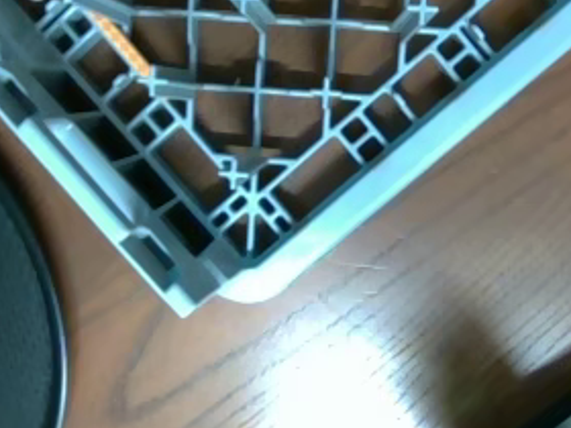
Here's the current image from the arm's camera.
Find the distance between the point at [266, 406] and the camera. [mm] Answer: around 405 millimetres
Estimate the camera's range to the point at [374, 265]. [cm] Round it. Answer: around 39 centimetres
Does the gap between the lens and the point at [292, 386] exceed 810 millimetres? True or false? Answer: false
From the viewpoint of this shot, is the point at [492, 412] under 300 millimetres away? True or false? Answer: false
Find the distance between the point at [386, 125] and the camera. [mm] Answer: around 361 millimetres
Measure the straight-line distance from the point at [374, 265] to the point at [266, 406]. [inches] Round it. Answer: around 4 inches
